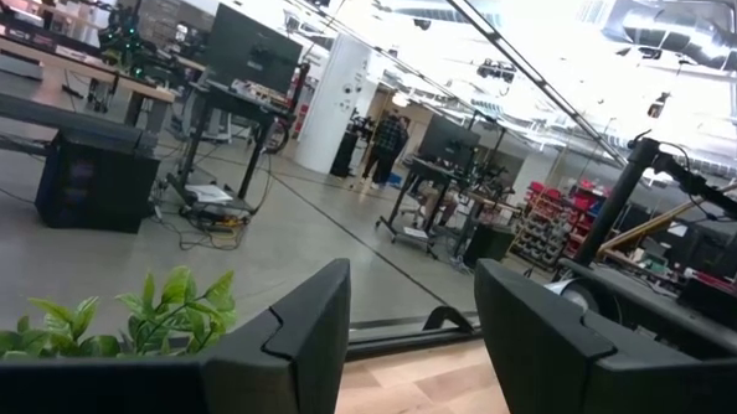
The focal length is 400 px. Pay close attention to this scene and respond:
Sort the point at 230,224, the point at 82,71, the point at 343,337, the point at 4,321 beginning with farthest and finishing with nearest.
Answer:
the point at 230,224 > the point at 82,71 > the point at 4,321 > the point at 343,337

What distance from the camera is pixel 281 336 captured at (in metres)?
0.064

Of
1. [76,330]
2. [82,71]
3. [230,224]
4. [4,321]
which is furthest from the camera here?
[230,224]

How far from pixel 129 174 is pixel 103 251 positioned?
1.448ft

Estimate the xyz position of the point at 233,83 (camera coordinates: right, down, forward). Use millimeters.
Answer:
(-898, -825, 2695)

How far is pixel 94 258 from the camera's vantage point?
6.568 feet

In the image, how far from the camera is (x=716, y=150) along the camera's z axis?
4061 millimetres

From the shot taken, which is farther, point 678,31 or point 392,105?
point 392,105

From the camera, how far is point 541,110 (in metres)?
4.759

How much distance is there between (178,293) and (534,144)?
5.098 m

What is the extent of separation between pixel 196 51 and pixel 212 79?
376 millimetres

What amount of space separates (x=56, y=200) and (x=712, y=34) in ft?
14.582

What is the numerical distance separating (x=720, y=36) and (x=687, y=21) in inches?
10.08

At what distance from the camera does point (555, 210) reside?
4450 mm

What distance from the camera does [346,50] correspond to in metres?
4.751

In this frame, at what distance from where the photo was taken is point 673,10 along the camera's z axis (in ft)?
9.628

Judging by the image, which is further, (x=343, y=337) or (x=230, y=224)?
(x=230, y=224)

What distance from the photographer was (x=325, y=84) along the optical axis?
15.942ft

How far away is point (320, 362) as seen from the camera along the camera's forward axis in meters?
0.074

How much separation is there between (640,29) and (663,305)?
2.950m

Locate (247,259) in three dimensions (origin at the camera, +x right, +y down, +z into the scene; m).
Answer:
(-0.761, 0.332, 2.549)

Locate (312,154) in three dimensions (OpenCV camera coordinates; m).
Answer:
(-0.697, -0.655, 5.007)

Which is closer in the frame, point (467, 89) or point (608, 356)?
point (608, 356)
